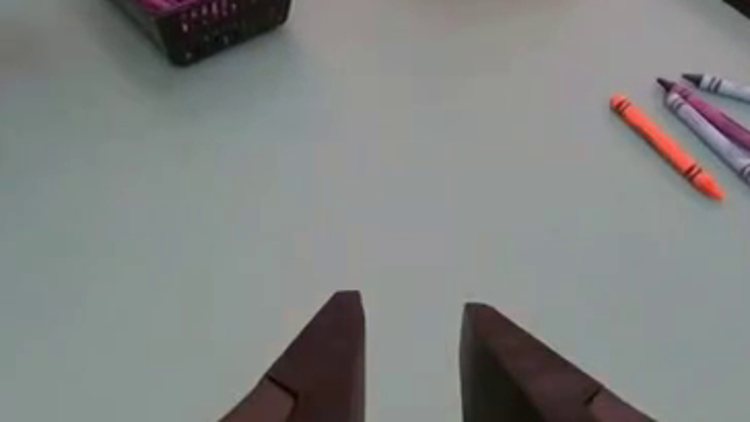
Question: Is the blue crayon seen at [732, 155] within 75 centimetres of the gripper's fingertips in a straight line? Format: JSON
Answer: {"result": true}

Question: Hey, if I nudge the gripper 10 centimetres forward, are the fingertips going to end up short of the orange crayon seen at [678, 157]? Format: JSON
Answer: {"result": true}

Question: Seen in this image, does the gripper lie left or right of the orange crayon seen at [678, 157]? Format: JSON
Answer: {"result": "left"}

